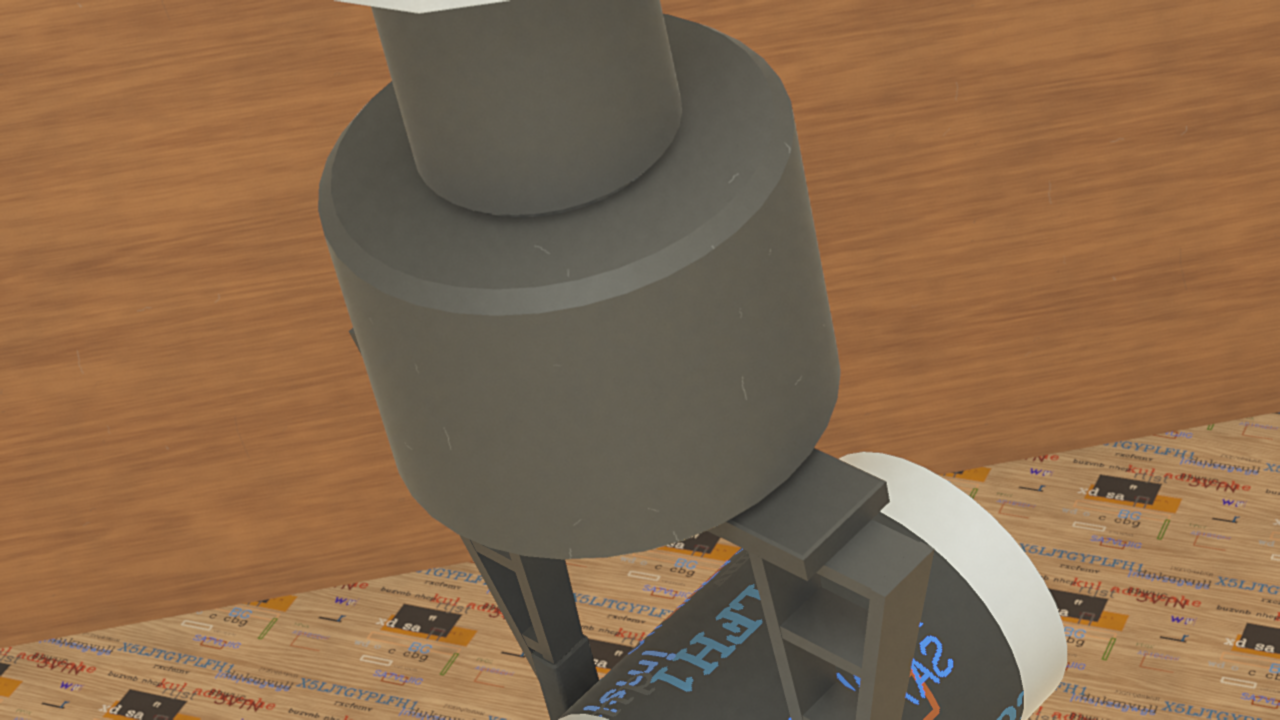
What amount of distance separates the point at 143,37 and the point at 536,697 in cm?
55.1

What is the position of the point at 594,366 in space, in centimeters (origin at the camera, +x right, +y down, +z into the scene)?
(-0.7, 0.1, 53.0)

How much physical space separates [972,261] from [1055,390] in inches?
5.68

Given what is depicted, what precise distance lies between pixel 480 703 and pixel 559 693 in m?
1.697

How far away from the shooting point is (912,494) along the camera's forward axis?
67.0 centimetres

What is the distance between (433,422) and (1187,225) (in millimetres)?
1974

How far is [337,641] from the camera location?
2.431 m

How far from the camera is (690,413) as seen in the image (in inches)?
21.35

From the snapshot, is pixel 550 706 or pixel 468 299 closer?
pixel 468 299

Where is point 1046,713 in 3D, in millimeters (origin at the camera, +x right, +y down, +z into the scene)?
(287, 249, 2290)

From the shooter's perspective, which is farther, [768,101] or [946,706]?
[946,706]

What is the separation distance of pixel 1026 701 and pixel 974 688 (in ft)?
0.069

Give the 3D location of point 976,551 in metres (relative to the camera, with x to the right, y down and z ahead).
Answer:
(0.069, 0.039, 0.664)

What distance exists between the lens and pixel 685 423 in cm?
54.3

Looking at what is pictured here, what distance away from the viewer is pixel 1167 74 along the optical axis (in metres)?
2.396

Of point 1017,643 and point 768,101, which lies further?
point 1017,643

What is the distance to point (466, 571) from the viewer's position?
2.491 m

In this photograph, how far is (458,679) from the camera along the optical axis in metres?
2.380

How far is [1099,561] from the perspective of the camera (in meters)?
2.434

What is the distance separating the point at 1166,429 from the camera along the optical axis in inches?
101.04

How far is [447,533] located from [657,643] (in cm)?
183.5
